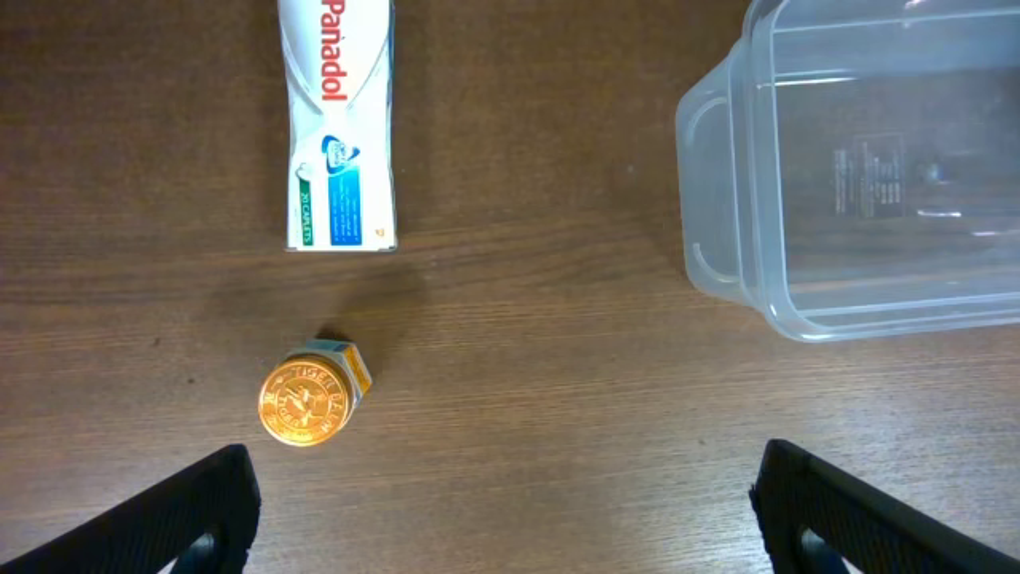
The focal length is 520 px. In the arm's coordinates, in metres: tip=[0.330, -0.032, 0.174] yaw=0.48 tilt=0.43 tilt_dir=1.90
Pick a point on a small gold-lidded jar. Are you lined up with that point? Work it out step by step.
Small gold-lidded jar: at (316, 385)
Going straight down, the gripper lands at: (486, 339)
Offset right in the picture: about -0.074 m
Offset up in the picture: about -0.014 m
Picture right, in the arm's axes = (cos(yaw), sin(yaw)) = (cos(0.48), sin(0.48)) = (0.887, 0.462)
Picture up, in the arm's axes = (-sin(yaw), cos(yaw)) = (-0.462, 0.887)
Move = offset right * picture right + offset up * picture up = -0.074 * (0.887, 0.462) + (-0.014) * (-0.462, 0.887) = (-0.059, -0.047) m
New position = tip + move = (0.330, -0.032) + (-0.059, -0.047) = (0.271, -0.079) m
Distance to move = sqrt((-0.059)^2 + (-0.047)^2) = 0.075 m
Lined up (within 0.02 m)? 0.075 >= 0.02, so no
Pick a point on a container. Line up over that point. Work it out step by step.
Container: at (848, 126)
Going straight down, the gripper lands at: (486, 339)
Offset right in the picture: about 0.202 m
Offset up in the picture: about 0.120 m
Picture right, in the arm's axes = (cos(yaw), sin(yaw)) = (cos(0.48), sin(0.48)) = (0.887, 0.462)
Picture up, in the arm's axes = (-sin(yaw), cos(yaw)) = (-0.462, 0.887)
Move = offset right * picture right + offset up * picture up = 0.202 * (0.887, 0.462) + 0.120 * (-0.462, 0.887) = (0.124, 0.200) m
New position = tip + move = (0.330, -0.032) + (0.124, 0.200) = (0.454, 0.168) m
Distance to move = sqrt(0.124^2 + 0.200^2) = 0.235 m
Already lined up (within 0.02 m)? 0.235 >= 0.02, so no
